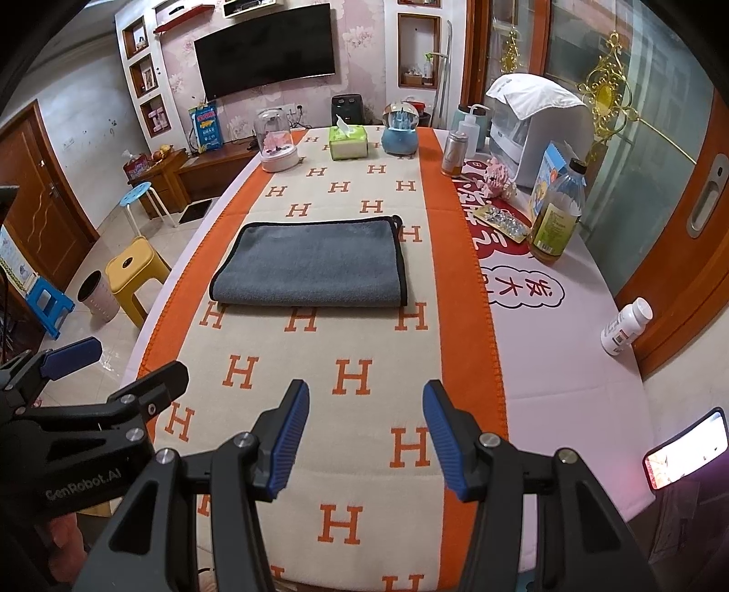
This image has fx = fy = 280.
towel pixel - (310, 264)
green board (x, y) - Green board not visible.
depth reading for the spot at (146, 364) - 13.4 in.
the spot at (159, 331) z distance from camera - 14.8 in.
